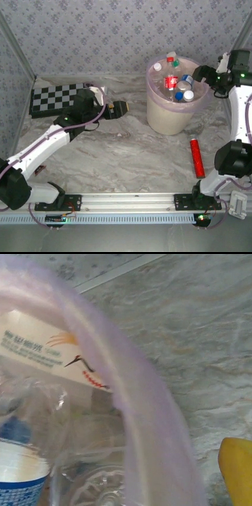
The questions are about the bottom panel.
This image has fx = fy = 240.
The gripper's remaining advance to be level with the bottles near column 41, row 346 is 4.0 inches.
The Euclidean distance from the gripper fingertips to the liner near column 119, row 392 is 1.0 inches.
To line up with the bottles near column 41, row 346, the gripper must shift left.
